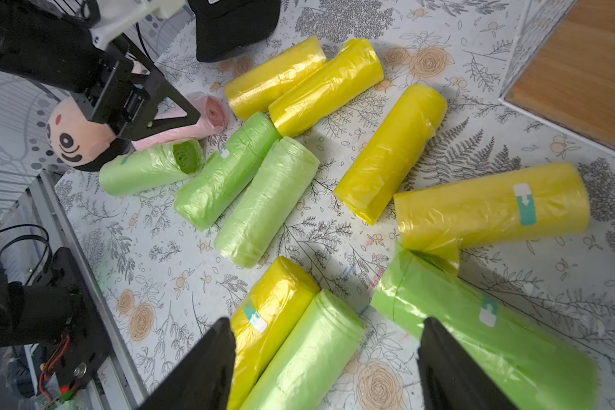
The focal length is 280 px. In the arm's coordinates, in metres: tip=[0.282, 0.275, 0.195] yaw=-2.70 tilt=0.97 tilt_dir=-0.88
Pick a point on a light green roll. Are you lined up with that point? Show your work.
Light green roll: pixel (289, 166)
Spot straight below the gripper: (396, 327)
Error right in the image ≈ -0.089 m
Error up in the image ≈ 0.139 m
Image right, in the arm's axes = (cos(yaw), sin(yaw)) = (cos(-2.70), sin(-2.70)) = (-0.904, -0.427)
Image up, in the arm's axes = (-sin(yaw), cos(yaw)) = (0.427, -0.904)
Move = error right × image right + error up × image up = -0.089 × (-0.904, -0.427) + 0.139 × (0.427, -0.904) = (0.140, -0.088) m
Target = tip + move = (0.282, 0.275) + (0.140, -0.088) = (0.422, 0.187) m
Length of the move = √(0.140² + (-0.088)²) = 0.165 m
Lined up (within 0.02 m)? 0.165 ≥ 0.02, so no
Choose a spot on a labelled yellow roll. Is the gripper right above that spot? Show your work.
Labelled yellow roll: pixel (370, 182)
Spot straight below the gripper: (396, 327)
Error right in the image ≈ -0.006 m
Error up in the image ≈ 0.109 m
Image right, in the arm's axes = (cos(yaw), sin(yaw)) = (cos(-2.70), sin(-2.70)) = (-0.904, -0.427)
Image up, in the arm's axes = (-sin(yaw), cos(yaw)) = (0.427, -0.904)
Move = error right × image right + error up × image up = -0.006 × (-0.904, -0.427) + 0.109 × (0.427, -0.904) = (0.052, -0.096) m
Target = tip + move = (0.282, 0.275) + (0.052, -0.096) = (0.334, 0.179) m
Length of the move = √(0.052² + (-0.096)²) = 0.109 m
Lined up (within 0.02 m)? 0.109 ≥ 0.02, so no
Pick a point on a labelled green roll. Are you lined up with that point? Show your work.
Labelled green roll: pixel (167, 163)
Spot straight below the gripper: (396, 327)
Error right in the image ≈ -0.265 m
Error up in the image ≈ 0.173 m
Image right, in the arm's axes = (cos(yaw), sin(yaw)) = (cos(-2.70), sin(-2.70)) = (-0.904, -0.427)
Image up, in the arm's axes = (-sin(yaw), cos(yaw)) = (0.427, -0.904)
Move = error right × image right + error up × image up = -0.265 × (-0.904, -0.427) + 0.173 × (0.427, -0.904) = (0.313, -0.043) m
Target = tip + move = (0.282, 0.275) + (0.313, -0.043) = (0.595, 0.232) m
Length of the move = √(0.313² + (-0.043)²) = 0.316 m
Lined up (within 0.02 m)? 0.316 ≥ 0.02, so no
